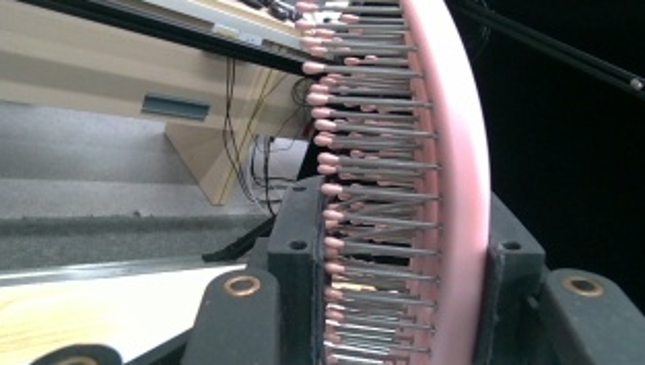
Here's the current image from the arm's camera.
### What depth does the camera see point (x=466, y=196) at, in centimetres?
Roughly 8 centimetres

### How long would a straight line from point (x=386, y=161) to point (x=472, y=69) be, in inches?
Roughly 55 inches

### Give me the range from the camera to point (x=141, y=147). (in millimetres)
Roughly 1911 millimetres

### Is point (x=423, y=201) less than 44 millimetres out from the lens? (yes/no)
No

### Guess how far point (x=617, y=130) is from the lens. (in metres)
Roughly 1.00 metres

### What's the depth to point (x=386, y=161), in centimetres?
Roughly 9 centimetres

